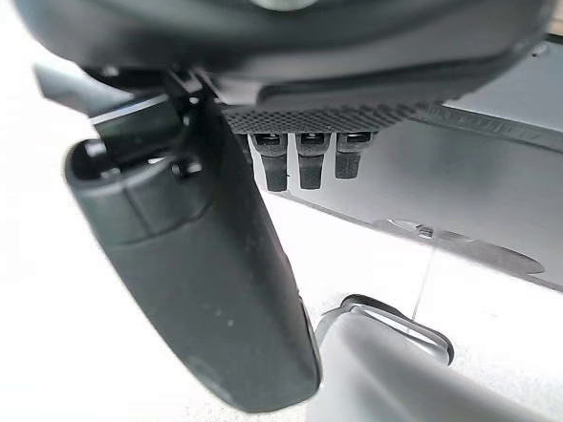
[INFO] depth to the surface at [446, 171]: 18.5 centimeters
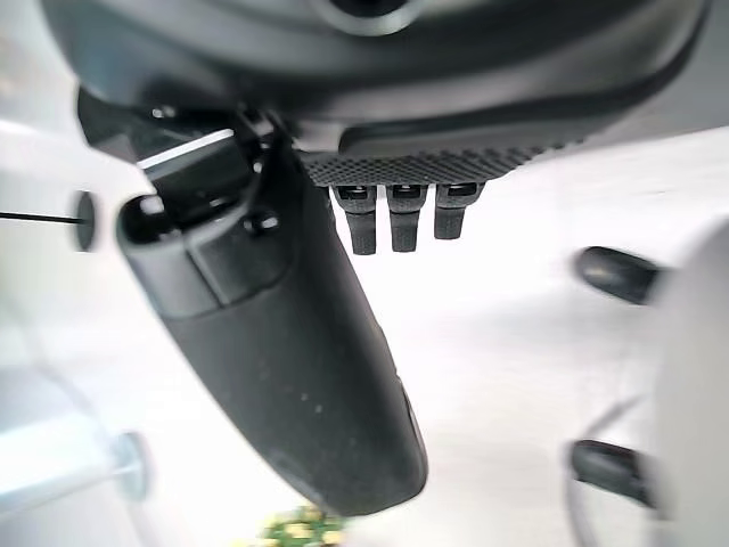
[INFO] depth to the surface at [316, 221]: 6.3 centimeters
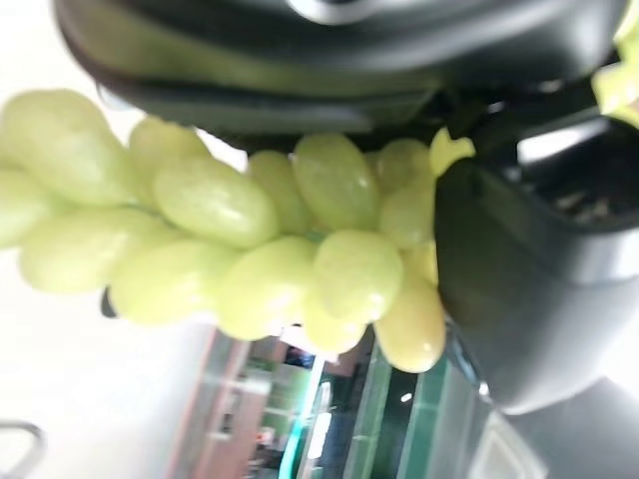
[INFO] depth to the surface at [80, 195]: 7.7 centimeters
